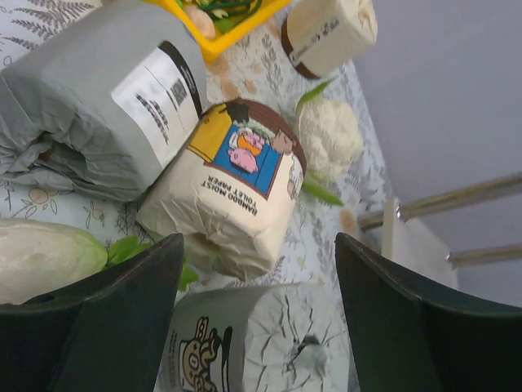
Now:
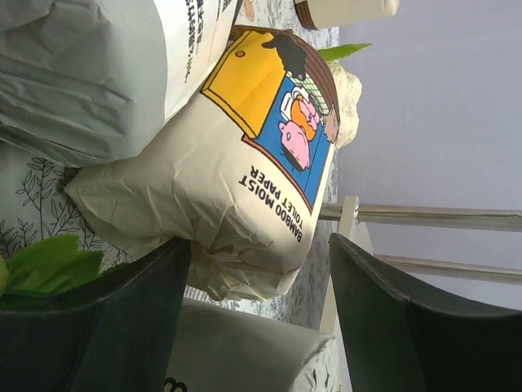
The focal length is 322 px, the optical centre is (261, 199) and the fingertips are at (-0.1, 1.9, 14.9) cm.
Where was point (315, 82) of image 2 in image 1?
[258, 121]
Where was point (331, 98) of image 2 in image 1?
[277, 126]
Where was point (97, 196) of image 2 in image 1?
[147, 217]
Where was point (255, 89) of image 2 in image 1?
[213, 137]
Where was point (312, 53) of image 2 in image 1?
[255, 105]
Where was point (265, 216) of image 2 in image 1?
[220, 200]
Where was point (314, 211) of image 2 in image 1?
[271, 197]
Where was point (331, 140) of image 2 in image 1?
[283, 152]
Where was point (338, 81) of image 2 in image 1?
[323, 110]
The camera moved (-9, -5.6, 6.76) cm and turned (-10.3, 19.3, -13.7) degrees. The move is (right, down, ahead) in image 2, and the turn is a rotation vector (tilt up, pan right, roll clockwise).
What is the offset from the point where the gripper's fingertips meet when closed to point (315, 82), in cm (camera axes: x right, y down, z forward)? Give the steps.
Same point in image 1: (258, 121)
Lens distortion: small
Corrected for the turn = (258, 121) rotated by (10.3, -19.3, 13.7) degrees = (171, 38)
Shift in x = 171 − 315 = -144 px
Pixels from centre = 171 − 261 = -90 px
Depth = (focal length × move right − pixels from centre × move ahead) ÷ shift = (322 × (-9) − (-90) × 6.76) ÷ (-144) = (-2898 − (-608.4)) ÷ (-144) = -2289.6 ÷ (-144) = 15.9 cm
Right of the camera = (x − centre x) × depth ÷ focal length = (315 − 261) × 15.9 ÷ 322 = 2.7 cm
Down from the camera = (y − centre y) × depth ÷ focal length = (82 − 199) × 15.9 ÷ 322 = -5.8 cm
From the fingertips = (right, down, depth) − fingertips = (2.7, -5.8, 15.9) − (-0.1, 1.9, 14.9) = (2.8, -7.7, 1.0) cm
Is that point where the fingertips would close? no
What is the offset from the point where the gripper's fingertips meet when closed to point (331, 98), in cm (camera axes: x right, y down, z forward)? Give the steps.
Same point in image 1: (277, 126)
Lens distortion: small
Corrected for the turn = (277, 126) rotated by (10.3, -19.3, 13.7) degrees = (191, 51)
Shift in x = 191 − 331 = -140 px
Pixels from centre = 191 − 261 = -70 px
Depth = (focal length × move right − pixels from centre × move ahead) ÷ shift = (322 × (-9) − (-70) × 6.76) ÷ (-140) = (-2898 − (-473.2)) ÷ (-140) = -2424.8 ÷ (-140) = 17.3 cm
Right of the camera = (x − centre x) × depth ÷ focal length = (331 − 261) × 17.3 ÷ 322 = 3.8 cm
Down from the camera = (y − centre y) × depth ÷ focal length = (98 − 199) × 17.3 ÷ 322 = -5.4 cm
From the fingertips = (right, down, depth) − fingertips = (3.8, -5.4, 17.3) − (-0.1, 1.9, 14.9) = (3.9, -7.3, 2.4) cm
Is that point where the fingertips would close? no
